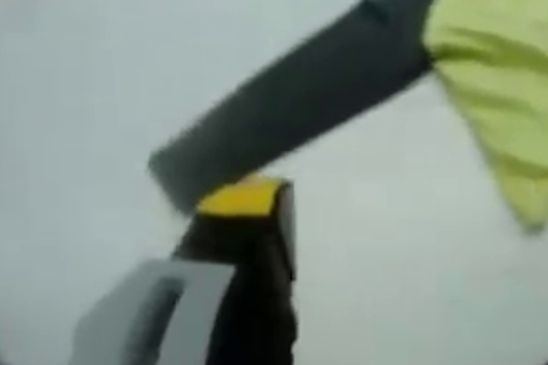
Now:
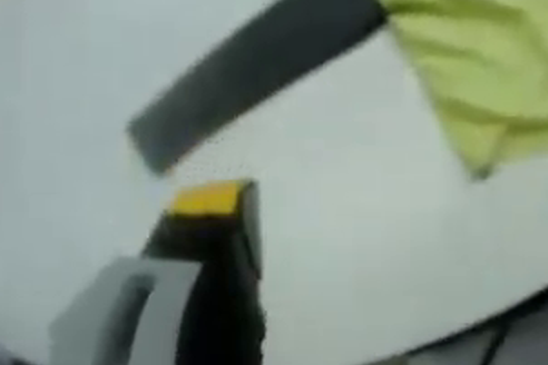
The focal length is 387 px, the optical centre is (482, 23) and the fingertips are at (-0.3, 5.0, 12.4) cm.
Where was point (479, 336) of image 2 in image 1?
out of view
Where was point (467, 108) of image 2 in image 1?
[518, 161]
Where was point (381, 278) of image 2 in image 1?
[432, 333]
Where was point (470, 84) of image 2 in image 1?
[520, 137]
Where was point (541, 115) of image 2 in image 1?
out of view
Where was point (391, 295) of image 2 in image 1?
[442, 349]
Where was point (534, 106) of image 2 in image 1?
out of view
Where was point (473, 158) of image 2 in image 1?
[527, 213]
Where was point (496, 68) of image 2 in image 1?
[544, 120]
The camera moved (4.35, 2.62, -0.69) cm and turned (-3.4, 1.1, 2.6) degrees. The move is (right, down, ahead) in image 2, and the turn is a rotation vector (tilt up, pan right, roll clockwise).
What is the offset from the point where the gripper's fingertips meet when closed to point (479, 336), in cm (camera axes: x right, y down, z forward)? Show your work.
Match in image 1: out of view, so can't triangulate
Depth by eye ~ 20.1 cm
Right of the camera ~ -0.2 cm
Down from the camera ~ 21.5 cm
Offset = (right, down, depth) - fingertips = (-0.2, 21.5, 20.1) - (-0.3, 5.0, 12.4) = (0.1, 16.5, 7.7) cm
Between the fingers? no
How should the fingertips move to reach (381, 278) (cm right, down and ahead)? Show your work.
Match in image 1: (432, 333)
Lens distortion: too large to triangulate
Depth by eye ~ 22.5 cm
Right of the camera ~ -7.1 cm
Down from the camera ~ 18.2 cm
Offset = (right, down, depth) - fingertips = (-7.1, 18.2, 22.5) - (-0.3, 5.0, 12.4) = (-6.8, 13.2, 10.1) cm
Between the fingers? no
